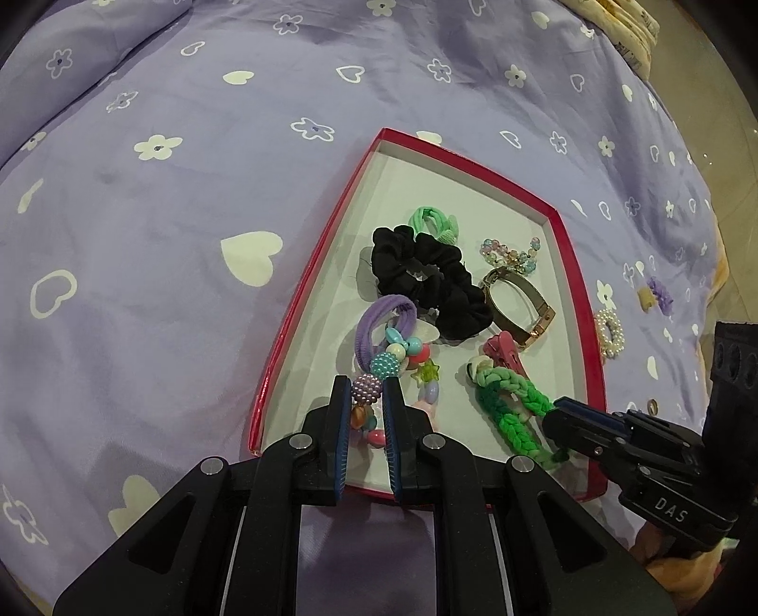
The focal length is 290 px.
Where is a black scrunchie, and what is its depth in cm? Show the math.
Position in the image: (464, 313)
Edge pixels: (372, 238), (492, 320)
Span in the image = √((492 − 372)² + (320 − 238)²) = 145 px
Actual span ≈ 8.9 cm
Distance = focal length × actual span ÷ span in the image = 290 × 8.9 ÷ 145 = 17.8 cm
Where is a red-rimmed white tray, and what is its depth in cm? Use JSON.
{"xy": [403, 172], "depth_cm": 25.3}
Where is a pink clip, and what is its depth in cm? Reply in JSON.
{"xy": [501, 347], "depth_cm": 16.4}
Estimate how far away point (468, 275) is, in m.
0.185
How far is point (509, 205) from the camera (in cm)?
27.7
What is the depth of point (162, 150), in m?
0.169
